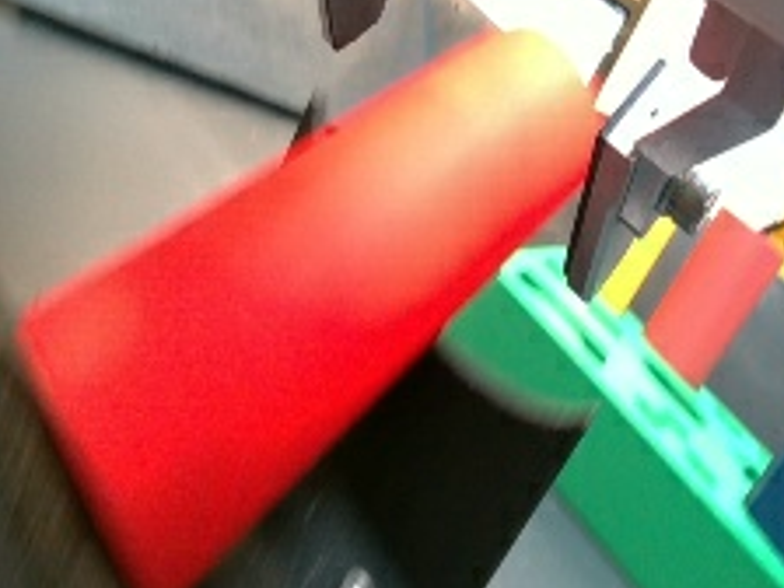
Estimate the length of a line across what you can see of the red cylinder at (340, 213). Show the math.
Actual span ~ 13.7 cm
Opposite edges: (79, 481), (517, 33)
Apparent span = sqrt((517 - 79)**2 + (481 - 33)**2) = 627 px
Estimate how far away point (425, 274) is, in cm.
12.4
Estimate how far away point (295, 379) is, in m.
0.103
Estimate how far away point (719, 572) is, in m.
0.251
